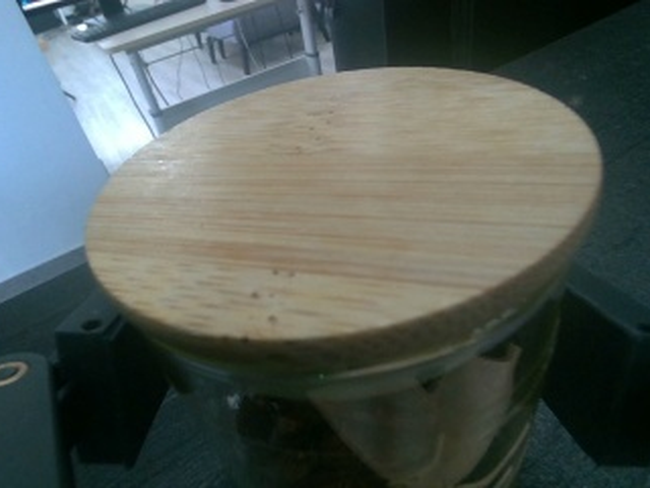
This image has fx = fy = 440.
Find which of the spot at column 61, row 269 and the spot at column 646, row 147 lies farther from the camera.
The spot at column 61, row 269.
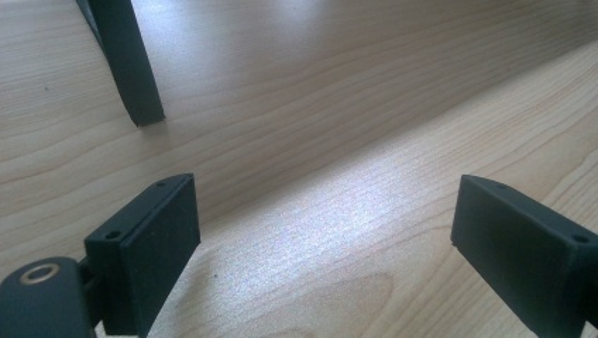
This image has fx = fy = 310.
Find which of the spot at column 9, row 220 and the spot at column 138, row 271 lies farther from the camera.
The spot at column 9, row 220.
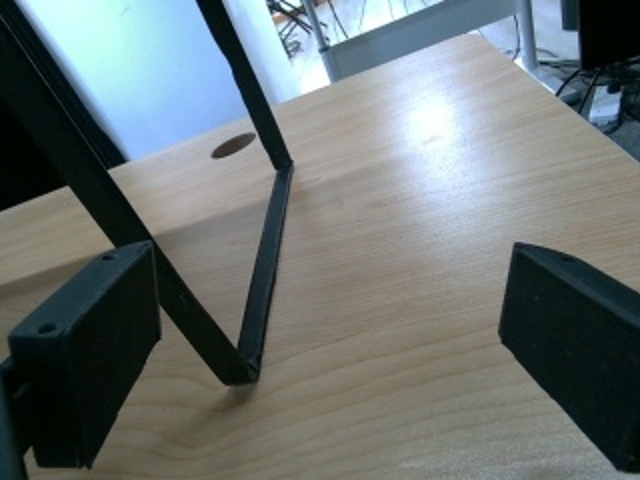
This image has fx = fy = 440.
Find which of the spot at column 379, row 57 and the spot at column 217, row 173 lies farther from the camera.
The spot at column 379, row 57.
